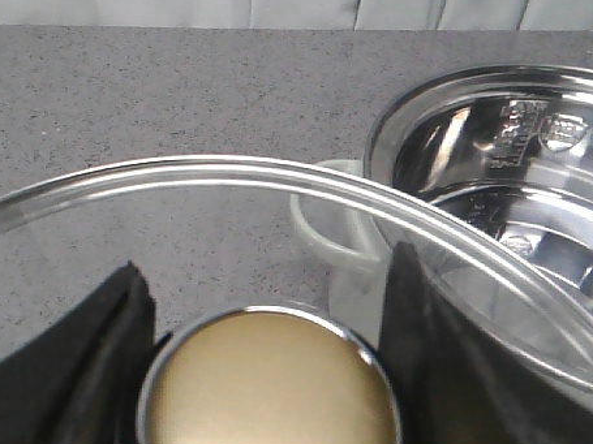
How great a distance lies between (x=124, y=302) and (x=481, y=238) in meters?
0.113

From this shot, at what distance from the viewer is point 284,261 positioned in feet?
1.486

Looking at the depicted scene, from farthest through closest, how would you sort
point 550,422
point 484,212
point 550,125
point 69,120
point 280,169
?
point 69,120 > point 484,212 > point 550,125 > point 280,169 > point 550,422

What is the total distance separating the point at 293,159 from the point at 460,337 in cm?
44.6

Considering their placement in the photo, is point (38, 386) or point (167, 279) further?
point (167, 279)

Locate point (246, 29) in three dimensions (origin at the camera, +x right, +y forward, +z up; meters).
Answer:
(-0.054, 0.687, 0.211)

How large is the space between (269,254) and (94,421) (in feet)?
1.200

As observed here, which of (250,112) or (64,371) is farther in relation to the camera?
(250,112)

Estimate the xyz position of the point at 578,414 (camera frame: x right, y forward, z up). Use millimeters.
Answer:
(33, 79, -23)

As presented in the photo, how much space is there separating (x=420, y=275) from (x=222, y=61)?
22.05 inches

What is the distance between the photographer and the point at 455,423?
3.61 inches

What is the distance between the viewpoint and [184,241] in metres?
0.459

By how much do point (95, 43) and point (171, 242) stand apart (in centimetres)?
29.6

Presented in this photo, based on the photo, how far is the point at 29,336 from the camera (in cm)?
39.4

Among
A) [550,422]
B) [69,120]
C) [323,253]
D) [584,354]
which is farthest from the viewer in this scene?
[69,120]

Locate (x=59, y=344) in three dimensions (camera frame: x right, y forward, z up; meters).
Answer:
(-0.033, 0.089, -0.017)

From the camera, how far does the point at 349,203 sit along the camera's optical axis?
0.195 metres

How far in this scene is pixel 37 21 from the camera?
656 millimetres

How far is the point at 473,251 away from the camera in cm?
18.5

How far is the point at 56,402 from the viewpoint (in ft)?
0.255

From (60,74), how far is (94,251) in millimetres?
238

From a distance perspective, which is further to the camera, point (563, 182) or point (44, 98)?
point (44, 98)

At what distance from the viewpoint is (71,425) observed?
0.082 m
